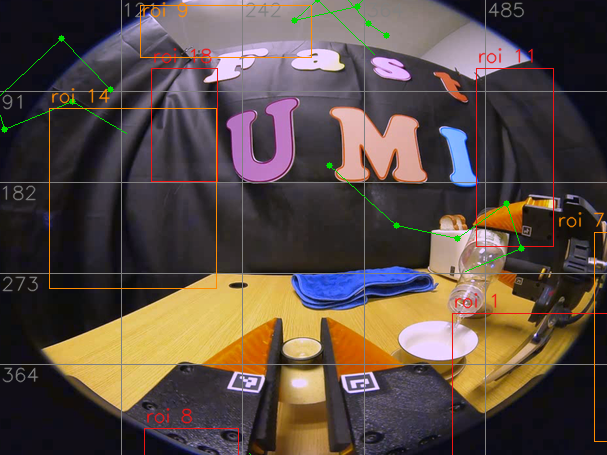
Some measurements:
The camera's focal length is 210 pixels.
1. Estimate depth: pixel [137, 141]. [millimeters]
485mm
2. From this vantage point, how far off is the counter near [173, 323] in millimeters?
267mm
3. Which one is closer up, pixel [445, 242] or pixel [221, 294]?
pixel [221, 294]
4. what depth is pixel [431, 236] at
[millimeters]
648mm
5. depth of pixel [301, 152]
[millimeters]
653mm
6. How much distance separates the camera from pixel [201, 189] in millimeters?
654mm
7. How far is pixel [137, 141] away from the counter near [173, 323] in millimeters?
660mm
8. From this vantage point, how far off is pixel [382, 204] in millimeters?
656mm
